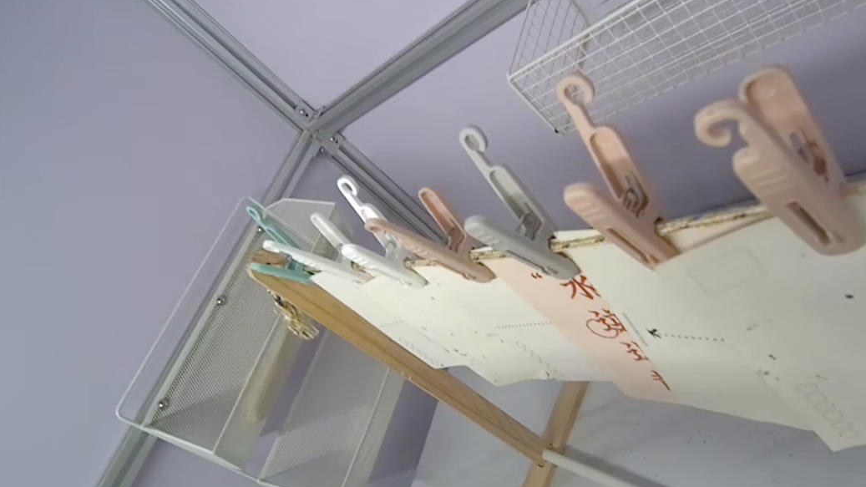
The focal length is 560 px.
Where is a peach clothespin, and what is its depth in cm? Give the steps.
Position in the image: (789, 170)
Endpoints: (751, 191), (828, 148)
Size in pixels = √((828 − 751)² + (191 − 148)²) = 88 px
Real size ≈ 2.4 cm
Distance from the camera = focal length × real size / size in pixels = 560 × 2.4 / 88 = 15.3 cm
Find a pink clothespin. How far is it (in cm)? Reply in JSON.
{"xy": [622, 215], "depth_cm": 20.0}
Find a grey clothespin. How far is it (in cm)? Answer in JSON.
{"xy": [522, 243], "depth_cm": 24.4}
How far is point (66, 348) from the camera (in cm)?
66.4
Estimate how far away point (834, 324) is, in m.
0.203
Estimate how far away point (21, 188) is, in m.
0.662
